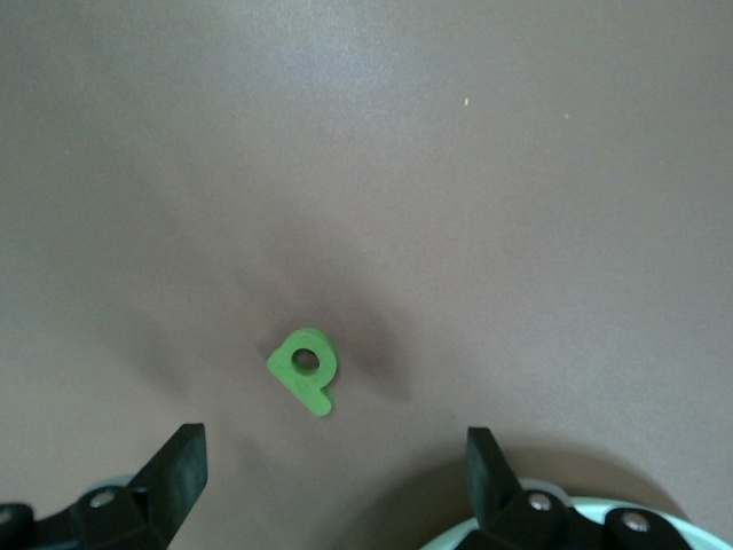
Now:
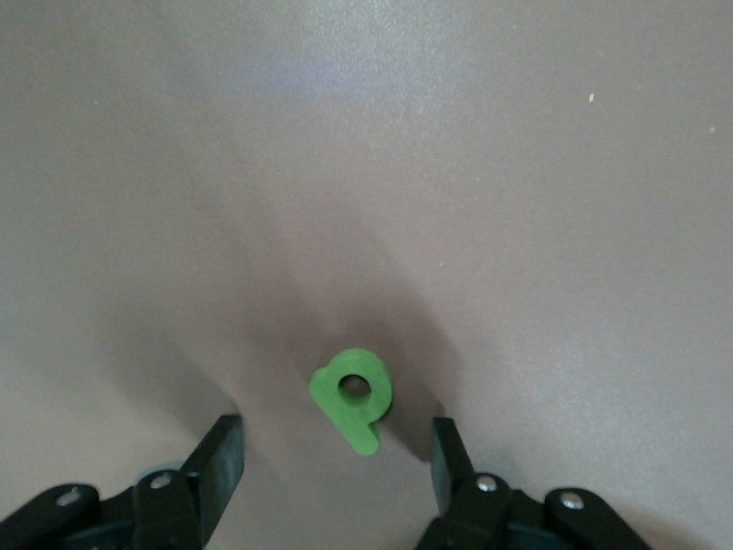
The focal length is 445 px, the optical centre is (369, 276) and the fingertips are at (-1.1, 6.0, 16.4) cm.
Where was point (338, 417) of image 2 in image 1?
[294, 386]
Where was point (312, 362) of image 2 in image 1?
[268, 343]
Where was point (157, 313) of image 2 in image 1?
[135, 317]
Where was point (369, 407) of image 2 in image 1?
[319, 374]
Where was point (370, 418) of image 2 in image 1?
[321, 384]
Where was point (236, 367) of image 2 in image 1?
[204, 354]
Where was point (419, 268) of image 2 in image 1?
[347, 256]
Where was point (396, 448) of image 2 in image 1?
[347, 407]
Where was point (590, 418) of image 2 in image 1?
[510, 369]
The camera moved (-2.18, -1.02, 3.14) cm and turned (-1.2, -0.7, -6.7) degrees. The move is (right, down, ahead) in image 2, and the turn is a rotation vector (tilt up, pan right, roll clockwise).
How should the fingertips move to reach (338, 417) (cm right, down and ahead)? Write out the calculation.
Same point in image 1: (294, 386)
Lens distortion: small
Without the rotation = (294, 386) rotated by (1.2, 0.7, 6.7) degrees = (288, 367)
Disparity in x = 288 - 338 = -50 px
Pixels from centre = 288 - 369 = -81 px
Depth = (focal length · move right - pixels from centre · move ahead) / disparity = (445 · (-2.18) - (-81) · 3.14) / (-50) = (-970.1 - (-254.34)) / (-50) = -715.76 / (-50) = 14.3 cm
Right of the camera = (x - centre x) · depth / focal length = (338 - 369) · 14.3 / 445 = -1.0 cm
Down from the camera = (y - centre y) · depth / focal length = (417 - 276) · 14.3 / 445 = 4.5 cm
From the fingertips = (right, down, depth) - fingertips = (-1.0, 4.5, 14.3) - (-1.1, 6.0, 16.4) = (0.1, -1.5, -2.1) cm
Would the fingertips close on that exact spot? maybe
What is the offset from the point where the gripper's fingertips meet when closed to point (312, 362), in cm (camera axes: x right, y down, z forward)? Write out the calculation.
Same point in image 1: (268, 343)
Lens distortion: small
Without the rotation = (268, 343) rotated by (1.2, 0.7, 6.7) degrees = (267, 322)
Disparity in x = 267 - 312 = -45 px
Pixels from centre = 267 - 369 = -102 px
Depth = (focal length · move right - pixels from centre · move ahead) / disparity = (445 · (-2.18) - (-102) · 3.14) / (-45) = (-970.1 - (-320.28)) / (-45) = -649.82 / (-45) = 14.4 cm
Right of the camera = (x - centre x) · depth / focal length = (312 - 369) · 14.4 / 445 = -1.8 cm
Down from the camera = (y - centre y) · depth / focal length = (362 - 276) · 14.4 / 445 = 2.8 cm
From the fingertips = (right, down, depth) - fingertips = (-1.8, 2.8, 14.4) - (-1.1, 6.0, 16.4) = (-0.7, -3.2, -2.0) cm
Would the fingertips close on that exact spot? no
